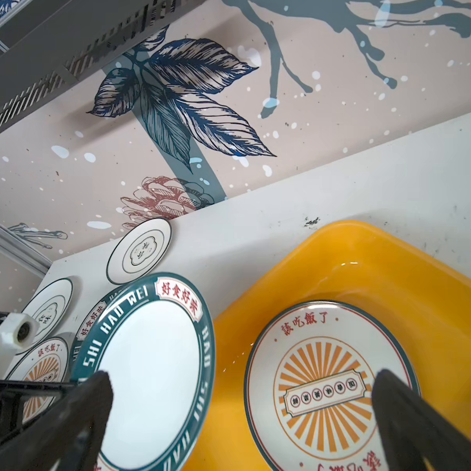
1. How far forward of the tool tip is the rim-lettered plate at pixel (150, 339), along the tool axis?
13.2cm
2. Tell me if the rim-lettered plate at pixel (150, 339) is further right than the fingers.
no
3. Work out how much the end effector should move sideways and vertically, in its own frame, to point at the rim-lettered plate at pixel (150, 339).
9.4cm left, 12.2cm down
